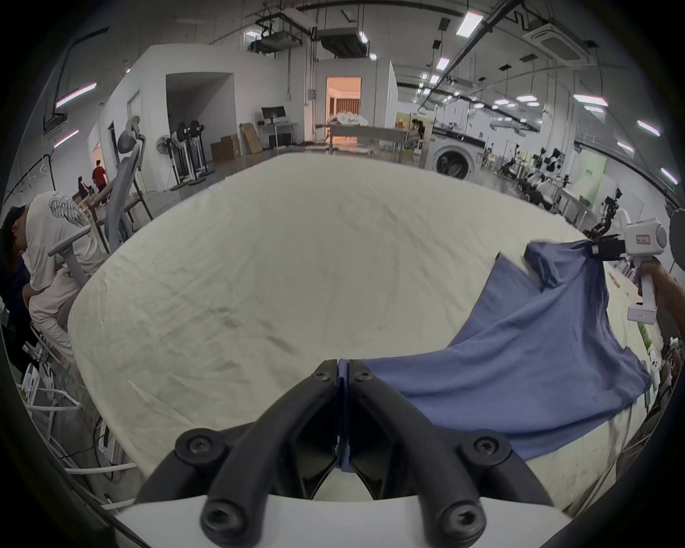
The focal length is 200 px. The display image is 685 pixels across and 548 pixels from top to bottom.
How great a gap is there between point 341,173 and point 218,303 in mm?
582

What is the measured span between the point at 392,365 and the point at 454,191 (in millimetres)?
696

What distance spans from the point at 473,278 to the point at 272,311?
29.3cm

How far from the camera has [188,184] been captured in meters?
2.61

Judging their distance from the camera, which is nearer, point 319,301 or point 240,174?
point 319,301

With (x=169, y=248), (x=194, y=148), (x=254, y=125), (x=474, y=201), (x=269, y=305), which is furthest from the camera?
(x=254, y=125)

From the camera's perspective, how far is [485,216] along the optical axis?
474 millimetres

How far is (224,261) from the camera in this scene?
264 mm

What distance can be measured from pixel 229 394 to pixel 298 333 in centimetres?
9.1

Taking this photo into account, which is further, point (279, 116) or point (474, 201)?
point (279, 116)

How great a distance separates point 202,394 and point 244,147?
18.797 feet

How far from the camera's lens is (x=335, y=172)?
633 millimetres

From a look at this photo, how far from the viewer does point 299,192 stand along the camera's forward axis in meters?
0.47

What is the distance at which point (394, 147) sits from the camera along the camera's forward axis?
5.21m

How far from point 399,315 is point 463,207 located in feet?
1.51

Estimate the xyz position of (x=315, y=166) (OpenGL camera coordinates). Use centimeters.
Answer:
(-10.3, 40.9, -69.5)

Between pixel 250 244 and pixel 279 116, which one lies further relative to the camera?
pixel 279 116

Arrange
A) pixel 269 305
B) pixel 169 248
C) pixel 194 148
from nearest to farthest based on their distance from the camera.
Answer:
1. pixel 269 305
2. pixel 169 248
3. pixel 194 148

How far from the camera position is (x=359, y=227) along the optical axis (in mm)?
354

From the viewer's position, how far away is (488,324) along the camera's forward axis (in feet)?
0.69

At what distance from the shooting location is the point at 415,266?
286mm

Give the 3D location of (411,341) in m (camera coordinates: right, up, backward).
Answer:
(0.072, -0.071, -0.197)

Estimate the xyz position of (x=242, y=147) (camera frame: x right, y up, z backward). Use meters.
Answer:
(-2.547, 3.228, -4.075)
